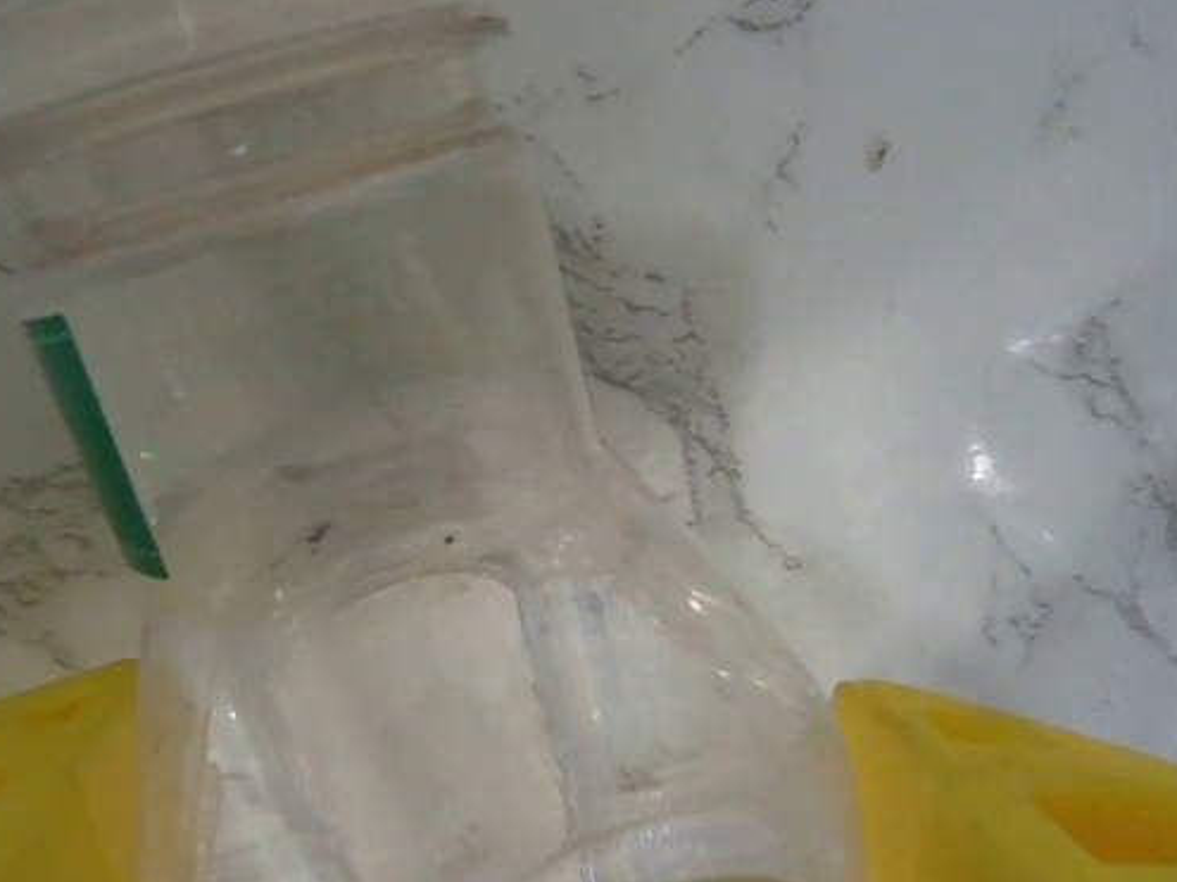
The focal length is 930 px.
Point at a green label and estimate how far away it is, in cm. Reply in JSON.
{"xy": [51, 334], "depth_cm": 9.2}
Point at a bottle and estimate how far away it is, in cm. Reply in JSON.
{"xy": [479, 745], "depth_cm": 11.7}
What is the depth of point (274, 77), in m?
0.095
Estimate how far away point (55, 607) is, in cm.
9.7
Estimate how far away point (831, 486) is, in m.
0.139
